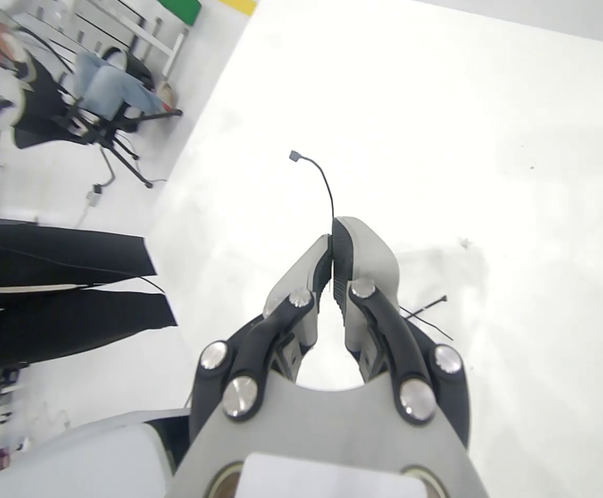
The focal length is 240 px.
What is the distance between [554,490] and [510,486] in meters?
0.027

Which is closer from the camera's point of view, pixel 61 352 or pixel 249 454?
pixel 249 454

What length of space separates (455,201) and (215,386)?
0.736 feet

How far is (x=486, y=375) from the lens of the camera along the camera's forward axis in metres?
0.179

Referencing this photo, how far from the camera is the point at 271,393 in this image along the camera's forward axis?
0.064m

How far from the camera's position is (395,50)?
0.783 ft

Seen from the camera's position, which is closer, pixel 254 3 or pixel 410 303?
pixel 410 303

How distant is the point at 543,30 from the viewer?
159mm

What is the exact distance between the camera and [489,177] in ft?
0.592

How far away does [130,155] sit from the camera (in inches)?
95.30

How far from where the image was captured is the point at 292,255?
31.1cm

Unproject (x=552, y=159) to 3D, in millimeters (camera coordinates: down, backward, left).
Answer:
(-71, -155, -199)

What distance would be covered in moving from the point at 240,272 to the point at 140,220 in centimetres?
227.7

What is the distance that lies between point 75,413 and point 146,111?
284.4 centimetres

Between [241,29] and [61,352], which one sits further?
[241,29]

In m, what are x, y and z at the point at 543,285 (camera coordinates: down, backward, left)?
(0.028, -0.158, -0.185)

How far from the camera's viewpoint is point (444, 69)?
0.677 feet

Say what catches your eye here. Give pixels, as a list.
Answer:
- thin black zip tie (295,155)
